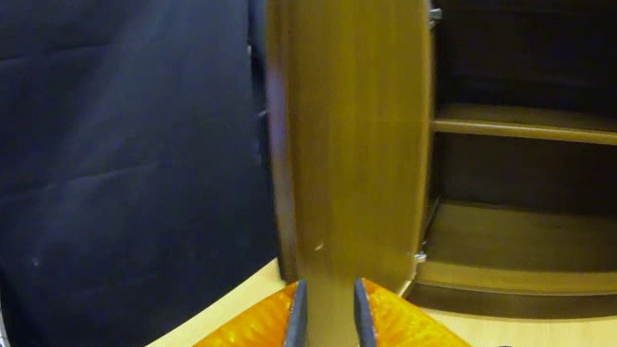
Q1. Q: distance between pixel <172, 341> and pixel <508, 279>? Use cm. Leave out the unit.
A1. 55.4

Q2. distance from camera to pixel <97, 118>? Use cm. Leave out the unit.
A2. 52.4

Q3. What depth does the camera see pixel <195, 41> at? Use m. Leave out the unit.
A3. 0.618

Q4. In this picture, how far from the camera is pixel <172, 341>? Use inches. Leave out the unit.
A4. 15.4

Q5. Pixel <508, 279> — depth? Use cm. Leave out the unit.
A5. 41.0

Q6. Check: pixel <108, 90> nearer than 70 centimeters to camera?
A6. yes

